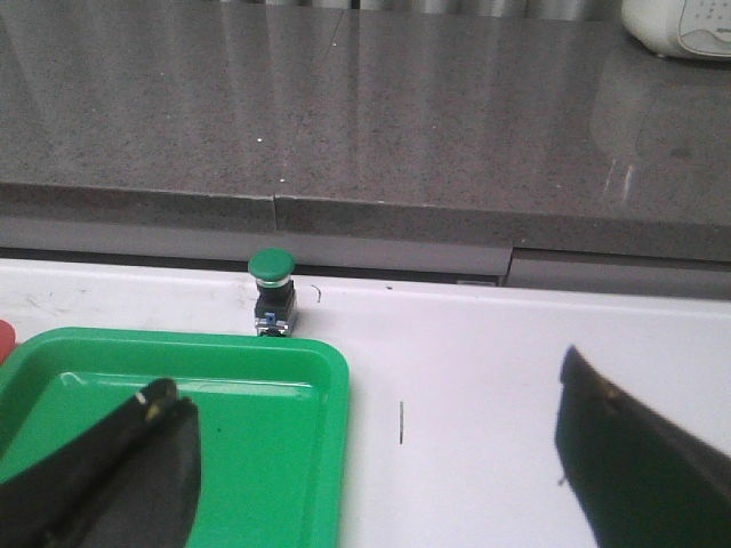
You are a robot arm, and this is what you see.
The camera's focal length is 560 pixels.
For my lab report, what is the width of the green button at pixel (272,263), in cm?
Approximately 3.7 cm
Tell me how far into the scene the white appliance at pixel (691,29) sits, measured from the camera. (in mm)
Approximately 765 mm
